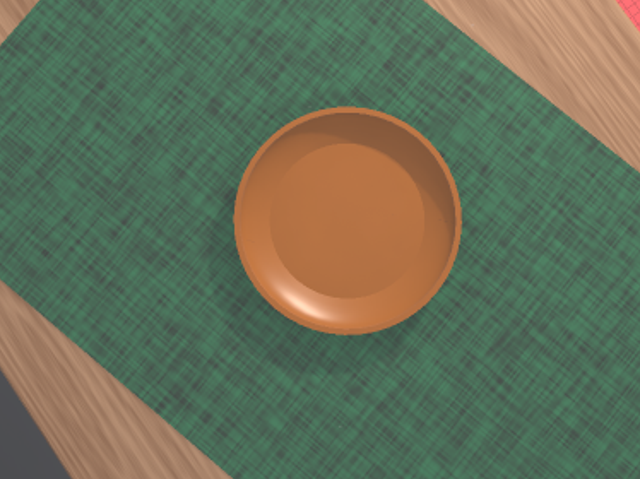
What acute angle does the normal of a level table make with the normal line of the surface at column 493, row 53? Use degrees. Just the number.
4

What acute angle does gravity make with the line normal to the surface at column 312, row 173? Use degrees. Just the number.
0

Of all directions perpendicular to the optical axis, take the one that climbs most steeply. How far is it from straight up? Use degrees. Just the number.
89

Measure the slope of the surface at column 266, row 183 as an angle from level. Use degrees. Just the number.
27

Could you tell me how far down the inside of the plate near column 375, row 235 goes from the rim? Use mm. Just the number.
15

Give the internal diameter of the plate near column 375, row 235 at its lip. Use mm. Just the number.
151

